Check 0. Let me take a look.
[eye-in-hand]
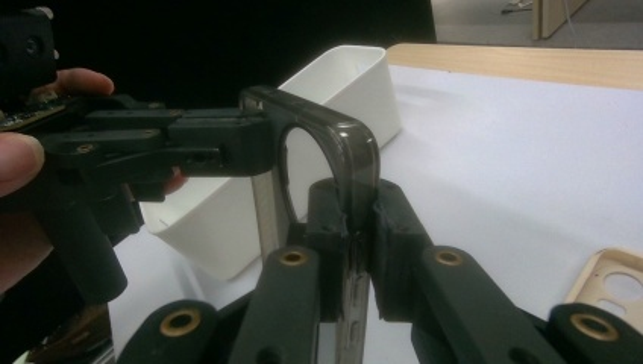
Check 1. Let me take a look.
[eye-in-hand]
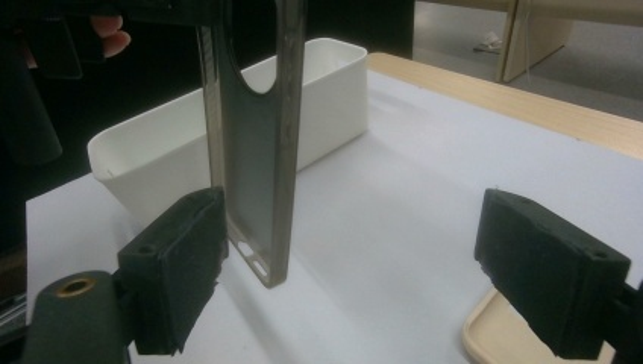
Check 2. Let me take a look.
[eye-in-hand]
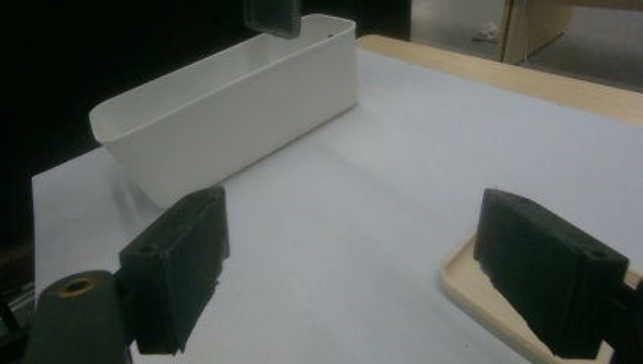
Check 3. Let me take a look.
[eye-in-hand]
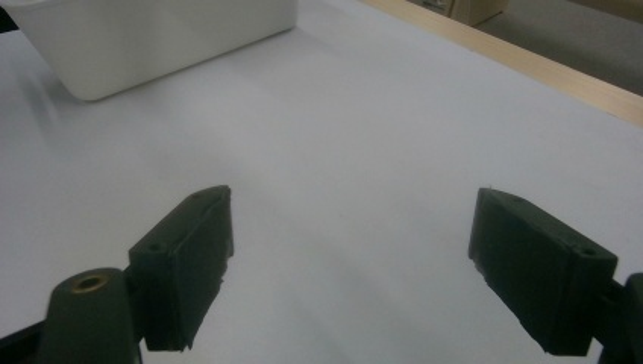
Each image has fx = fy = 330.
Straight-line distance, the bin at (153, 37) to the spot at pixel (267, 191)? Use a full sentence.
The straight-line distance between the bin at (153, 37) and the spot at pixel (267, 191) is 19.6 centimeters.
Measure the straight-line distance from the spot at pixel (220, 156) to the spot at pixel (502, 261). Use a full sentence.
In the real scene, the spot at pixel (220, 156) and the spot at pixel (502, 261) are separated by 23.2 centimeters, point to point.
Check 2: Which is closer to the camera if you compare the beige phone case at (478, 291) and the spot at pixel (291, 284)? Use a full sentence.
Depth-wise, of the beige phone case at (478, 291) and the spot at pixel (291, 284), the nearer is the beige phone case at (478, 291).
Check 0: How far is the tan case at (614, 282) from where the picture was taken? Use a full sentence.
Measured from the camera, the tan case at (614, 282) is 19.4 centimeters away.
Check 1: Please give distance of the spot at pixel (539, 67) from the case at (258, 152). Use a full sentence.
Measured point to point, the spot at pixel (539, 67) and the case at (258, 152) are 206.4 centimeters apart.
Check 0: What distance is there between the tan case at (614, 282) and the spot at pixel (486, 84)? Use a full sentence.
The segment joining the tan case at (614, 282) and the spot at pixel (486, 84) has a length of 25.3 centimeters.
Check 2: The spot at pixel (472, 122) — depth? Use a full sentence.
From where the picture was taken, the spot at pixel (472, 122) is about 34.2 centimeters away.
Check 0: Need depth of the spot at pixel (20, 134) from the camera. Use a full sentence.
Seen from the camera, the spot at pixel (20, 134) lies at a depth of 11.5 centimeters.
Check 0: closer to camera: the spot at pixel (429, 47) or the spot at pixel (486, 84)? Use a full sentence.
Between the spot at pixel (429, 47) and the spot at pixel (486, 84), the lens is nearest to the spot at pixel (486, 84).
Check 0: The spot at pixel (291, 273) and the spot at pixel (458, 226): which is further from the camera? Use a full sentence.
Of the spot at pixel (291, 273) and the spot at pixel (458, 226), the one farther from the camera is the spot at pixel (458, 226).
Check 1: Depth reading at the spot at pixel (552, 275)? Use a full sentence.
From the lens, the spot at pixel (552, 275) is about 7.0 centimeters away.
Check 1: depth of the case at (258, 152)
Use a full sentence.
The estimated depth of the case at (258, 152) from the camera is 16.2 centimeters.
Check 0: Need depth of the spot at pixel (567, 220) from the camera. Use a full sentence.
The distance from the camera to the spot at pixel (567, 220) is 23.1 centimeters.
